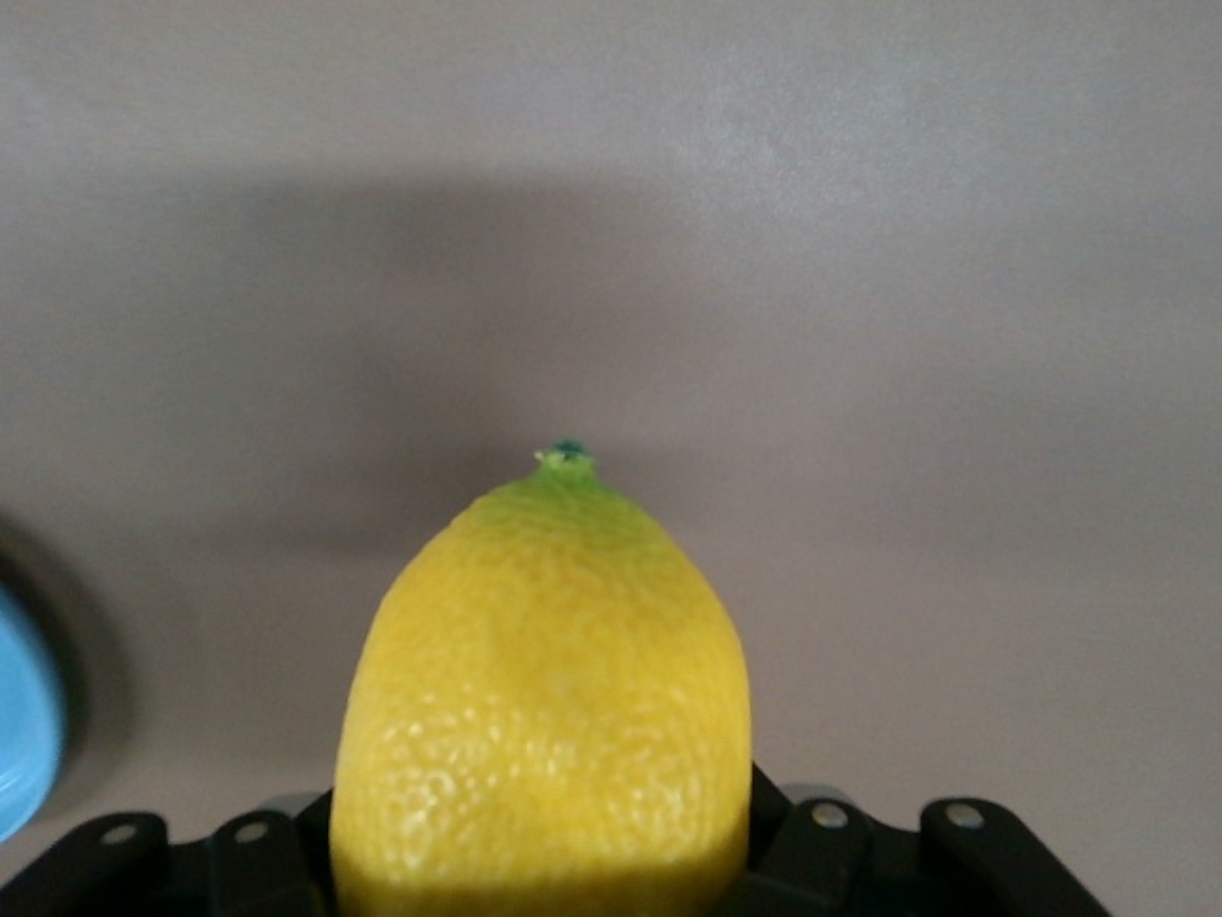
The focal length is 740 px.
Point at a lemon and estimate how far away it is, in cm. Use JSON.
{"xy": [545, 744], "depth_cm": 8.6}
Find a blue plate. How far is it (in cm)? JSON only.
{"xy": [31, 688], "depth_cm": 31.8}
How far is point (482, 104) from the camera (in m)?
0.256
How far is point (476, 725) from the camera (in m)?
0.087
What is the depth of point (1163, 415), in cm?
28.8
